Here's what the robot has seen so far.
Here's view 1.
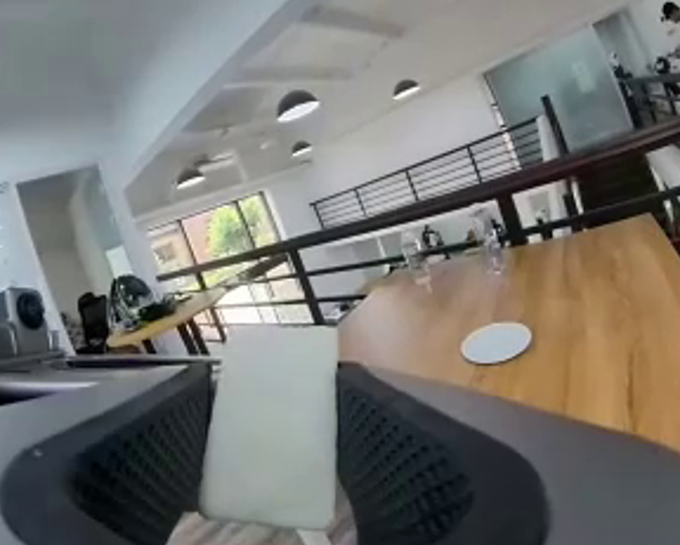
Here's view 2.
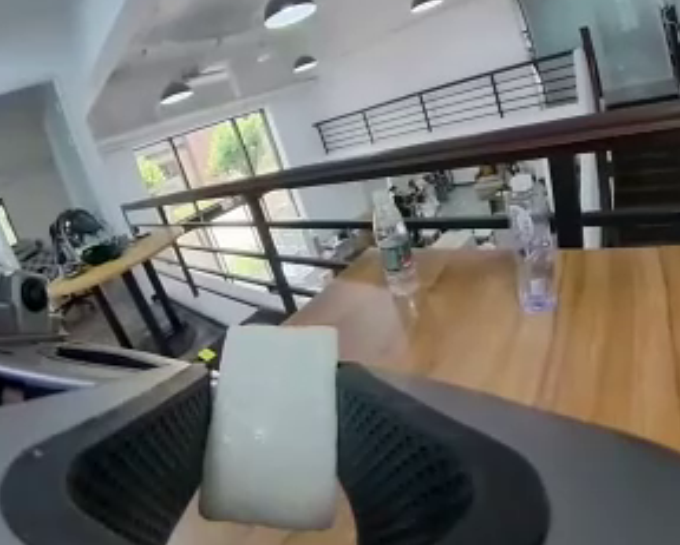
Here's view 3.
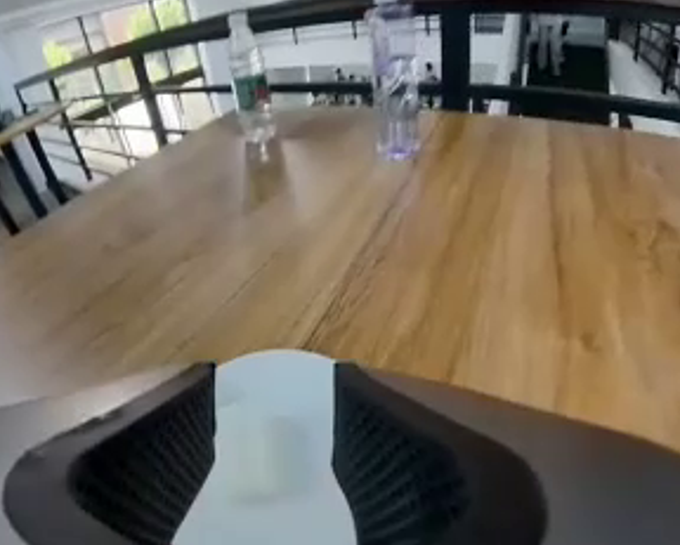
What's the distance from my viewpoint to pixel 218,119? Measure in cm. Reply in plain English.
Somewhere near 74 centimetres.

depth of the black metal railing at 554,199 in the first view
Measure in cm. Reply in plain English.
It's roughly 452 centimetres from the lens.

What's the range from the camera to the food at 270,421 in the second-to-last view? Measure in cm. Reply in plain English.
11 centimetres from the camera.

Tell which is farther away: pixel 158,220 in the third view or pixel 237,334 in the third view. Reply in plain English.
Pixel 158,220 in the third view, I'd say.

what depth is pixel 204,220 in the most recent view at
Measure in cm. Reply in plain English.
Its depth is about 43 centimetres.

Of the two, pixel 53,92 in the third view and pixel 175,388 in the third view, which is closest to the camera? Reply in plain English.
Pixel 175,388 in the third view is nearer.

